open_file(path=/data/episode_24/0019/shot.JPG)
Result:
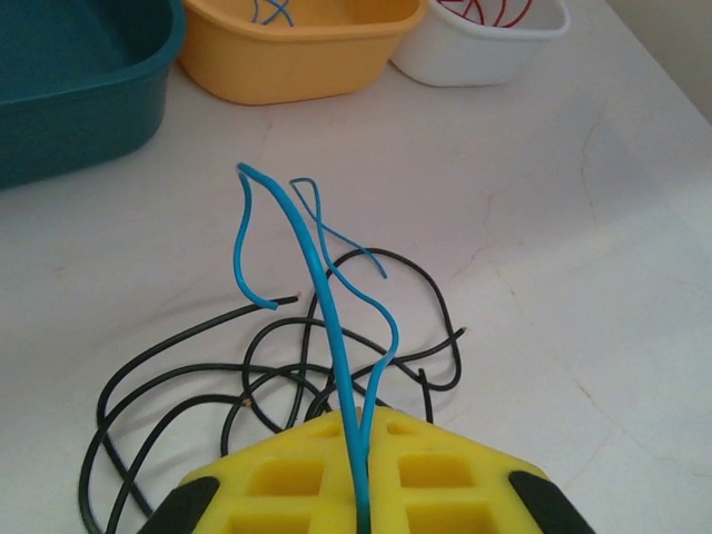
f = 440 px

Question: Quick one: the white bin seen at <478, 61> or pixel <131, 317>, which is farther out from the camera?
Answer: white bin seen at <478, 61>

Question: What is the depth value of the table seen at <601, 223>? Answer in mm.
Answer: 352

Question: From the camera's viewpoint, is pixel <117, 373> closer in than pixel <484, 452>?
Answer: no

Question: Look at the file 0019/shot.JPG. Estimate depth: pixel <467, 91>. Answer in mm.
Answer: 369

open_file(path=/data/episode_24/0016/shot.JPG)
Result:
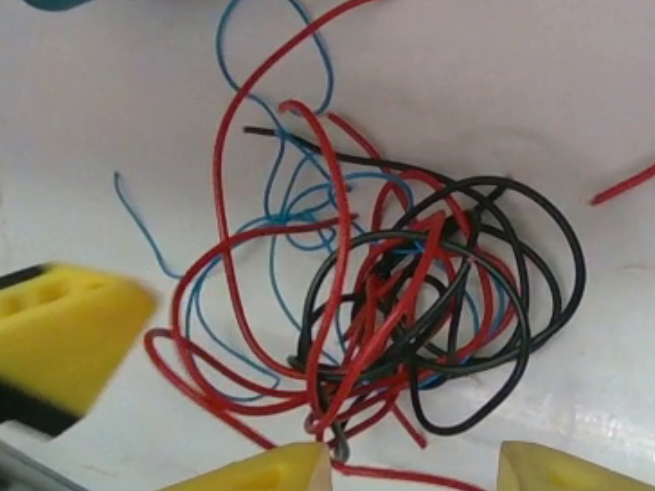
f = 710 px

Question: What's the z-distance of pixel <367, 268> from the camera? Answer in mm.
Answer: 291

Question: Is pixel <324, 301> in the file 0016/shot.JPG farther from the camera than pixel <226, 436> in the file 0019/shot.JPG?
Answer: yes

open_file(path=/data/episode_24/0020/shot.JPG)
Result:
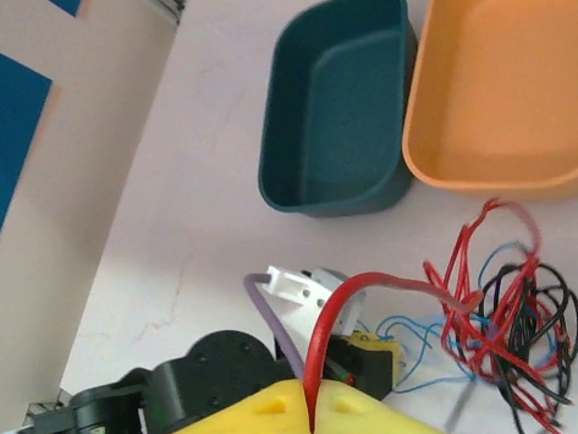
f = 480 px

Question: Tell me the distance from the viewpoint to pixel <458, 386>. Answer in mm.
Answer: 399

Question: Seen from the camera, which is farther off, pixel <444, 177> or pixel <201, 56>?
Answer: pixel <201, 56>

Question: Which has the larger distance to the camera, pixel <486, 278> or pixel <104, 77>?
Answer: pixel <104, 77>

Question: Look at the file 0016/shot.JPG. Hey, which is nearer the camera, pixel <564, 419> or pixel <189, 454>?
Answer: pixel <564, 419>

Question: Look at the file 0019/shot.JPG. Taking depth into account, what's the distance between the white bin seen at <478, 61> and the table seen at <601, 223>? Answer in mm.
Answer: 162

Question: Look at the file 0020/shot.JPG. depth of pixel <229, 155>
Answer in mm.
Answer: 657

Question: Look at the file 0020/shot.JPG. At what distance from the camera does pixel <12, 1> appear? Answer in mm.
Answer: 699

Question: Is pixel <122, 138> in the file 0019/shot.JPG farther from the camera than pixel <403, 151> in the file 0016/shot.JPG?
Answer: no

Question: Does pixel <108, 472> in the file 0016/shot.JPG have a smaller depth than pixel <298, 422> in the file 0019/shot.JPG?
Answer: no

